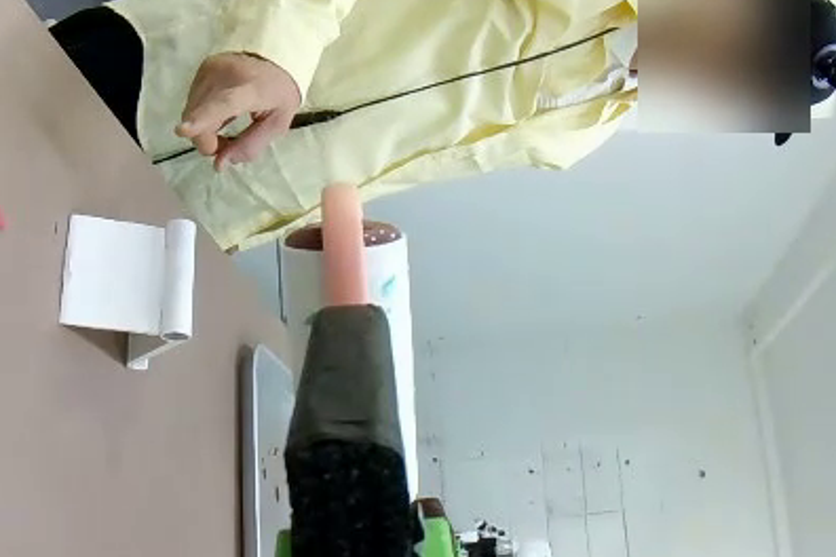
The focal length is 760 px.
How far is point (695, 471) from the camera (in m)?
3.814
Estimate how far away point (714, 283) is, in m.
3.612
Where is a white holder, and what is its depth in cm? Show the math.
Position in the image: (129, 271)
Edge pixels: (63, 290), (193, 295)
Size in the image = √((193 − 63)² + (295 − 290)²) = 130 px
Actual size ≈ 11.3 cm
Depth = focal length × actual size ÷ size in the image = 760 × 11.3 ÷ 130 = 66.1 cm
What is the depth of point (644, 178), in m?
2.996
